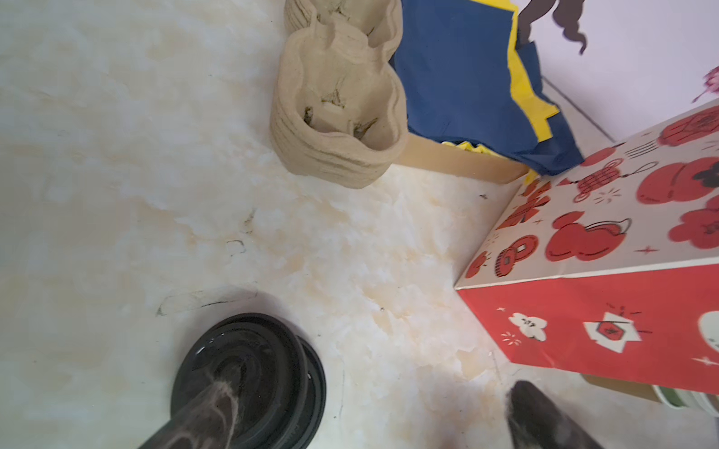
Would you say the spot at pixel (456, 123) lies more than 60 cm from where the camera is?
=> no
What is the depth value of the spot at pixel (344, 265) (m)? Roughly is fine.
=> 0.29 m
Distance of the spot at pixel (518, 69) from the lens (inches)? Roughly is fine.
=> 16 in
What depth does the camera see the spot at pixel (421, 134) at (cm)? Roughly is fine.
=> 30 cm
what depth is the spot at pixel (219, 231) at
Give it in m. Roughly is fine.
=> 0.25 m
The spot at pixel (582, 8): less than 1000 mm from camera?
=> yes
